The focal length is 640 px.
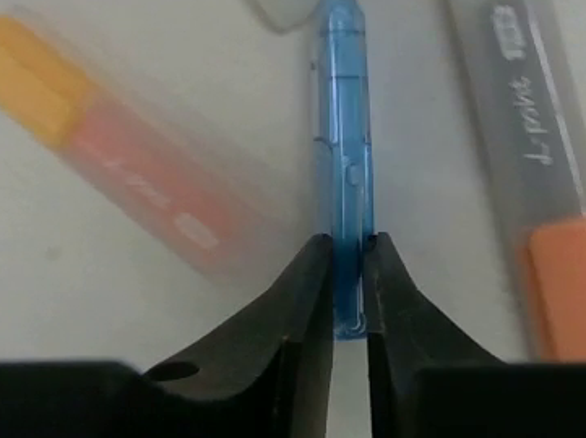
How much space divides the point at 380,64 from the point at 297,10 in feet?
0.086

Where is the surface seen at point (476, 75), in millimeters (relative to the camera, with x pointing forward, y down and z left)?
(150, -35, -45)

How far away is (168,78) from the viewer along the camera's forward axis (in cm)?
18.3

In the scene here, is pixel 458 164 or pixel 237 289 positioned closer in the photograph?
pixel 458 164

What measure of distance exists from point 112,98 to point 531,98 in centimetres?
11.5

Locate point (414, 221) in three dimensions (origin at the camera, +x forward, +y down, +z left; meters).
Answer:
(0.164, 0.001, -0.031)

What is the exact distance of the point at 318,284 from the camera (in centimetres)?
12.4

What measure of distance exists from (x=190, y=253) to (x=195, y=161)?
26 millimetres

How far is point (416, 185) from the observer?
6.40 inches

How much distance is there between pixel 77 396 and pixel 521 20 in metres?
0.137

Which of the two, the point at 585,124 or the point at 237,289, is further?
the point at 237,289

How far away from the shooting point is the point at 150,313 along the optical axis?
0.196 metres

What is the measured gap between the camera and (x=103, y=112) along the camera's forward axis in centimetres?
18.4

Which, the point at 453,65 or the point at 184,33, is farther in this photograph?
the point at 184,33

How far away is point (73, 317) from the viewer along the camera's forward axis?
0.205 meters

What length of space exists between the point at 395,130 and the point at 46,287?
0.118 m

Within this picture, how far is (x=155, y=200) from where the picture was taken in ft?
0.615

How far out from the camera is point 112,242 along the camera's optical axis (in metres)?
0.196

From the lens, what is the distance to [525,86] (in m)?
0.147

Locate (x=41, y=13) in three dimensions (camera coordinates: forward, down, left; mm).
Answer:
(194, -61, 74)

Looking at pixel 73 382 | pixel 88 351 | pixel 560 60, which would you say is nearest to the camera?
pixel 73 382

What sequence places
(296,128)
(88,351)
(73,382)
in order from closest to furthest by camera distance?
(73,382) < (296,128) < (88,351)

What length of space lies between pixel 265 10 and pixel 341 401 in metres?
0.107
